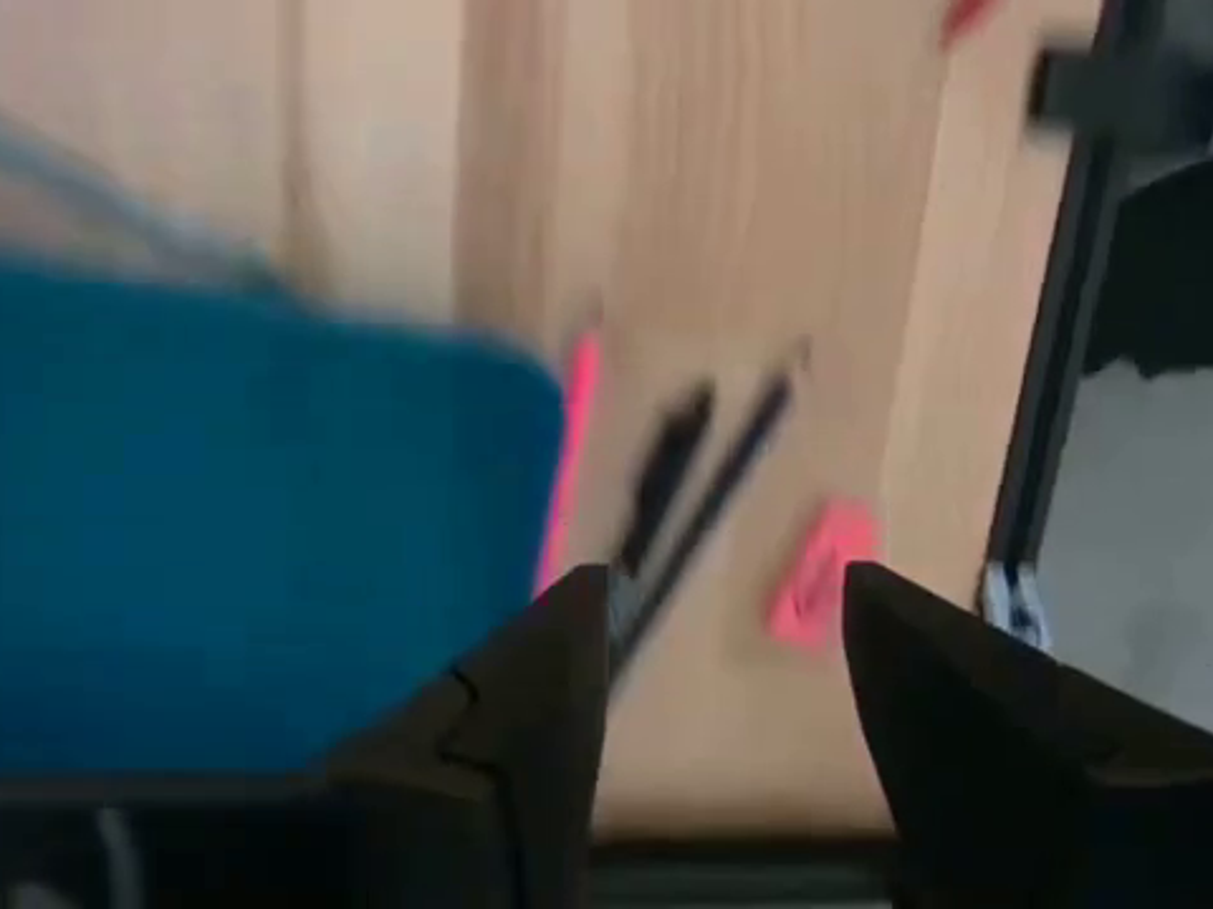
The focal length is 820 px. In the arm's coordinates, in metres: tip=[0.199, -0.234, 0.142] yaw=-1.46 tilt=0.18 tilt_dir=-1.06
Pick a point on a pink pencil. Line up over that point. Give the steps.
Pink pencil: at (585, 354)
Going straight down, the gripper lands at: (606, 392)
Gap right in the image ≈ -0.007 m
Gap up in the image ≈ 0.012 m
Image right, in the arm's axes = (cos(yaw), sin(yaw)) = (cos(-1.46), sin(-1.46)) = (0.111, -0.994)
Image up, in the arm's axes = (-sin(yaw), cos(yaw)) = (0.994, 0.111)
Move = gap right × image right + gap up × image up = -0.007 × (0.111, -0.994) + 0.012 × (0.994, 0.111) = (0.011, 0.008) m
Target = tip + move = (0.199, -0.234) + (0.011, 0.008) = (0.210, -0.226) m
Length of the move = √(0.011² + 0.008²) = 0.014 m
Already lined up (within 0.02 m)? 0.014 < 0.02, so yes
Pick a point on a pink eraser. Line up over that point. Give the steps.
Pink eraser: at (842, 541)
Going straight down, the gripper lands at: (606, 392)
Gap right in the image ≈ 0.080 m
Gap up in the image ≈ -0.054 m
Image right, in the arm's axes = (cos(yaw), sin(yaw)) = (cos(-1.46), sin(-1.46)) = (0.111, -0.994)
Image up, in the arm's axes = (-sin(yaw), cos(yaw)) = (0.994, 0.111)
Move = gap right × image right + gap up × image up = 0.080 × (0.111, -0.994) + (-0.054) × (0.994, 0.111) = (-0.045, -0.086) m
Target = tip + move = (0.199, -0.234) + (-0.045, -0.086) = (0.154, -0.320) m
Length of the move = √((-0.045)² + (-0.086)²) = 0.097 m
Already lined up (within 0.02 m)? 0.097 ≥ 0.02, so no
